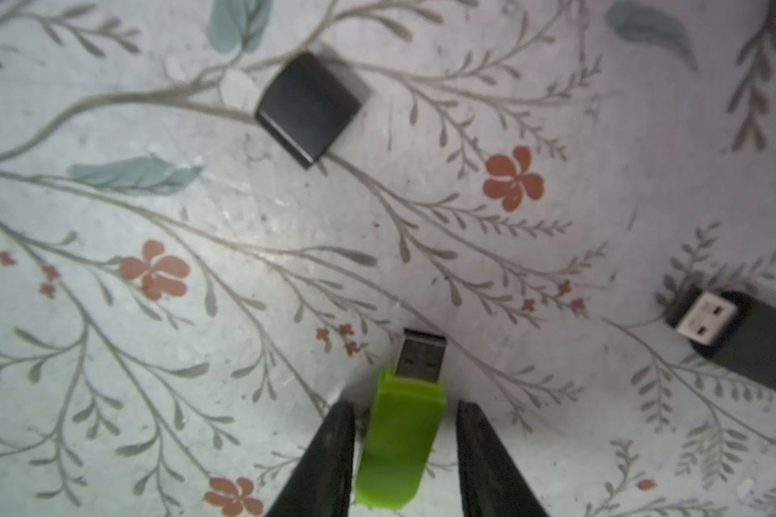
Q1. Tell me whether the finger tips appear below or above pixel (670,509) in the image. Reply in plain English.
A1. In the image, the finger tips are above pixel (670,509).

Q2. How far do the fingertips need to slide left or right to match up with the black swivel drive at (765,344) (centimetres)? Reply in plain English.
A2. The left/right gap between the gripper fingers and the black swivel drive at (765,344) measures 9.3 cm right.

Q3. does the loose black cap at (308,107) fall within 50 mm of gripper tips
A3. nope

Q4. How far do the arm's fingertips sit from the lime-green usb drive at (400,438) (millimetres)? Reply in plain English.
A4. The lime-green usb drive at (400,438) is located 6 mm from the end effector's fingertips.

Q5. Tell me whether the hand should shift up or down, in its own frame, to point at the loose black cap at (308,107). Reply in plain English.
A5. For pointing at the loose black cap at (308,107), the required vertical shift in gripper coordinates is up.

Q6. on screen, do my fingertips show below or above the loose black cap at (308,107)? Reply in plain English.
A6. In the photo, the fingertips are below the loose black cap at (308,107).

